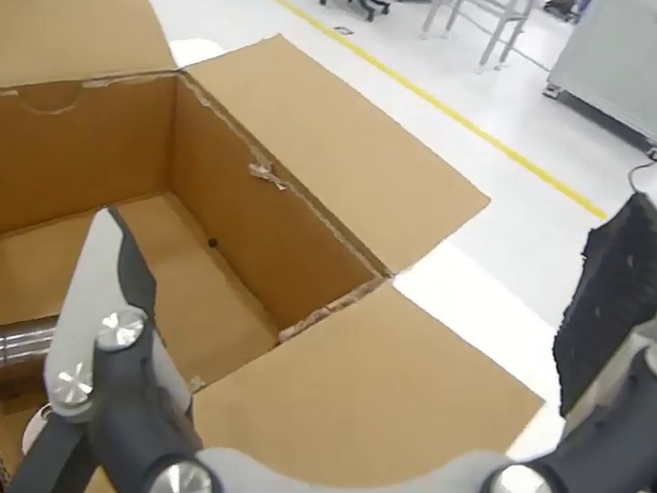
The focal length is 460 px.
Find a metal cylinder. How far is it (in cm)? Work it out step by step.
Pixel: (18, 349)
Edge pixels: (22, 322), (22, 394)
Size in the image = 394 - 322 = 72 px
Real size ≈ 5.0 cm
Distance = focal length · real size / size in the image = 460 · 5.0 / 72 = 31.9 cm
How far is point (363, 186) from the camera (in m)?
0.38
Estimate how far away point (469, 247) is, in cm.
169.7
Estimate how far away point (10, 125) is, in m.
0.37
